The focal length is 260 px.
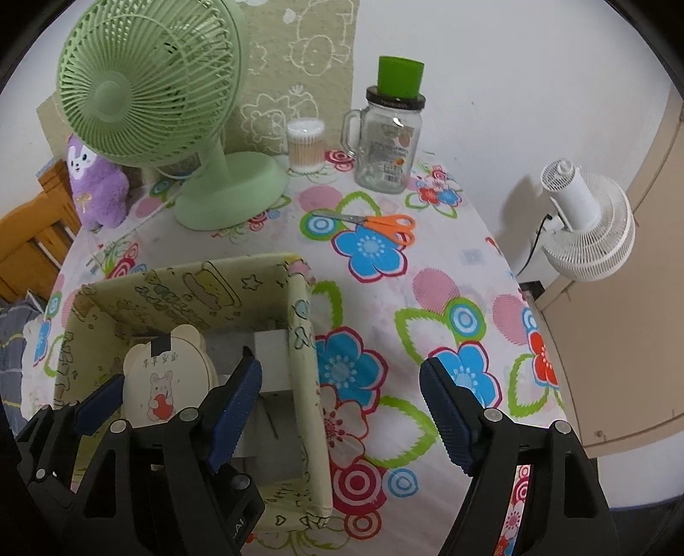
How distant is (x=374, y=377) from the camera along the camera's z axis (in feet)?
0.705

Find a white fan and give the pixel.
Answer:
[586, 223]

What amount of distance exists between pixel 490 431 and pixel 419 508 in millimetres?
161

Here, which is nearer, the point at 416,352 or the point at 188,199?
the point at 416,352

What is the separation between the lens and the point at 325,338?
23.3 cm

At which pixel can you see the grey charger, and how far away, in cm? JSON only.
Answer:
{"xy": [273, 363], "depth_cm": 17.3}

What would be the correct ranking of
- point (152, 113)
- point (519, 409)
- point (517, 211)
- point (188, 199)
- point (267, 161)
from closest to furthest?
1. point (152, 113)
2. point (519, 409)
3. point (188, 199)
4. point (267, 161)
5. point (517, 211)

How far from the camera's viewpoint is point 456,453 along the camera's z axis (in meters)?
0.070

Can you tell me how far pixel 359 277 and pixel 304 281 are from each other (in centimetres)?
12.4

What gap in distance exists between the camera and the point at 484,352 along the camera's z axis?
0.228 meters

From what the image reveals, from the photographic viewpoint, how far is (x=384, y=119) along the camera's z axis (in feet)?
0.837

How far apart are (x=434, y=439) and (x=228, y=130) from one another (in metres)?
0.498

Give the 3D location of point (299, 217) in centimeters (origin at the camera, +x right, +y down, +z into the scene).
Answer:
(-5.1, -9.3, 31.3)

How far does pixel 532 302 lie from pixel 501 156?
0.993 metres

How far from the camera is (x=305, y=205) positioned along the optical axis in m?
0.326

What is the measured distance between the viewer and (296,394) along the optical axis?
0.121 m

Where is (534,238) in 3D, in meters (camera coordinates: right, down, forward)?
(0.453, -0.126, 0.484)

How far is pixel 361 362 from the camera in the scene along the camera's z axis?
8.74 inches

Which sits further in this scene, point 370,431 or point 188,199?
point 188,199
